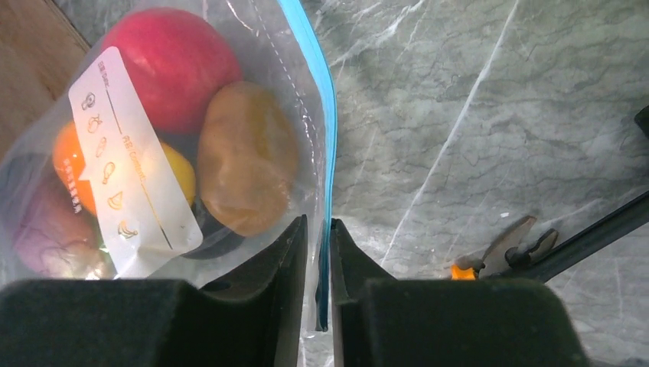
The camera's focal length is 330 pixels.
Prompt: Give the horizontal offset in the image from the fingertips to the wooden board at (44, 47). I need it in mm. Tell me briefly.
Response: Close to 254 mm to the left.

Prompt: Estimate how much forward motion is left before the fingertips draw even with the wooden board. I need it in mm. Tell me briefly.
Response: I'd say 201 mm.

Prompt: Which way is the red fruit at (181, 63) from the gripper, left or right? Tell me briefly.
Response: My answer: left.

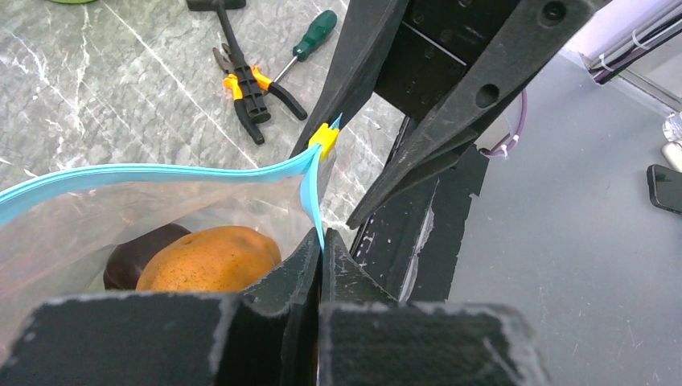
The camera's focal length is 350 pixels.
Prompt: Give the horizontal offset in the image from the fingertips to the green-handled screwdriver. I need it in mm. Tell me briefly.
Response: Close to 20 mm to the left.

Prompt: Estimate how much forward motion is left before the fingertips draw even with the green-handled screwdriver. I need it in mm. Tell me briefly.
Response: I'd say 382 mm.

